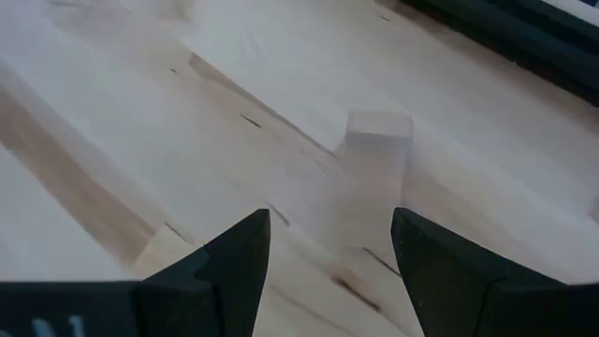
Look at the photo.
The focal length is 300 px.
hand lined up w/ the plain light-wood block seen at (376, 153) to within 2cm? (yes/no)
No.
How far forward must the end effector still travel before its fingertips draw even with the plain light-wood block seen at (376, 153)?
Approximately 6.2cm.
